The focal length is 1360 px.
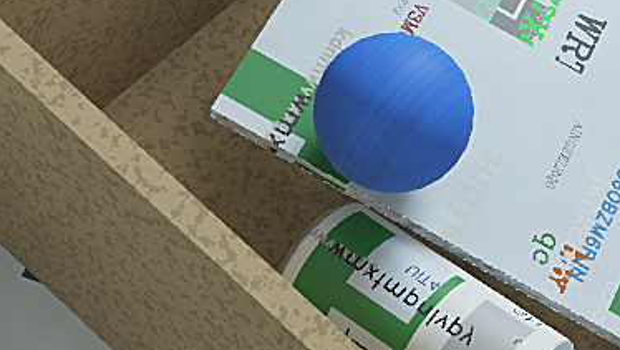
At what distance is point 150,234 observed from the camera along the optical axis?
1.607 ft

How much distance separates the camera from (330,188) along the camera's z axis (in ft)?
2.20

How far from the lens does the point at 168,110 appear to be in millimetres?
672

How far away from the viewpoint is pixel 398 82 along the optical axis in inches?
20.98

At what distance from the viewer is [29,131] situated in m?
0.51

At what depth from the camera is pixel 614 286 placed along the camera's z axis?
1.926 feet

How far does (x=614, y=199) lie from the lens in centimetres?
60.2
